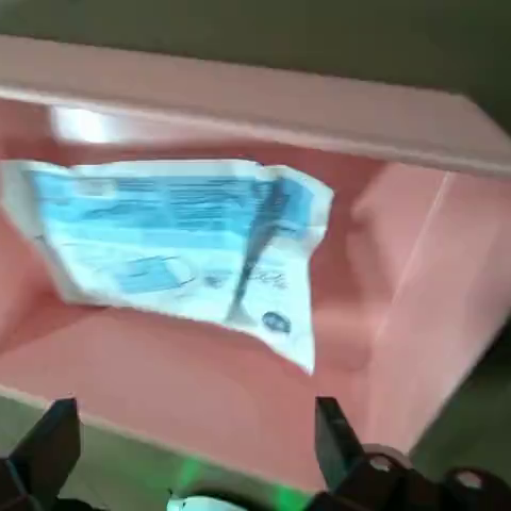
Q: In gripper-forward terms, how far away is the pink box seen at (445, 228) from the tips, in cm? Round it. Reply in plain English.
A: Looks like 6 cm.
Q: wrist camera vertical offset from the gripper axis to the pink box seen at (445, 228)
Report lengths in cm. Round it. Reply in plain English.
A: That's 6 cm up, gripper frame.
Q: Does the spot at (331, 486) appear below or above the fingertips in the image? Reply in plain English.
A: In the image, the spot at (331, 486) is below the fingertips.
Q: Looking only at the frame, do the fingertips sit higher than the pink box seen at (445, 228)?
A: No.
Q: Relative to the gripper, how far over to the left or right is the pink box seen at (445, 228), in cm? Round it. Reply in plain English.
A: Around 12 cm right.
